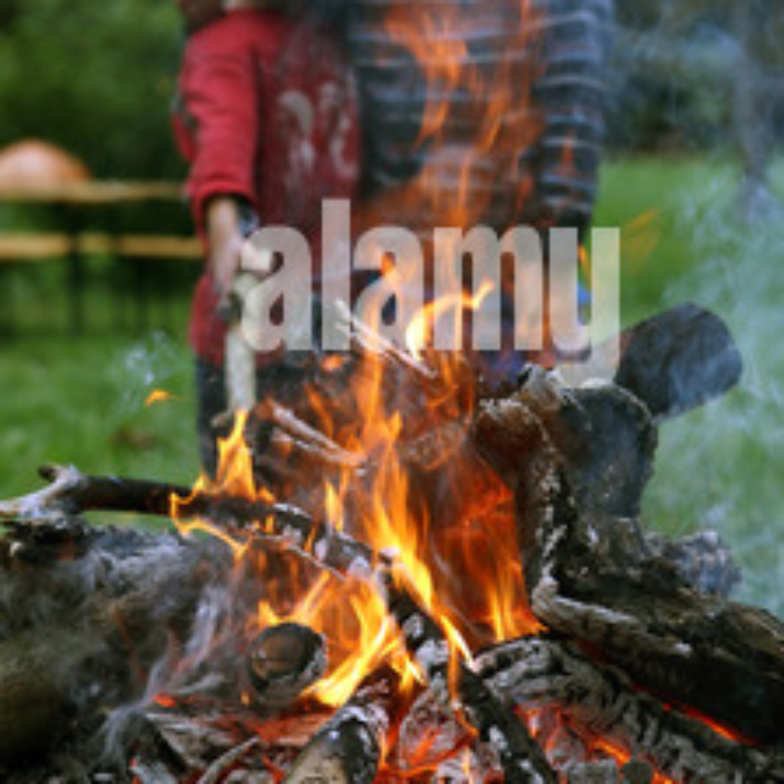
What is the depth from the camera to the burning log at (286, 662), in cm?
260.4
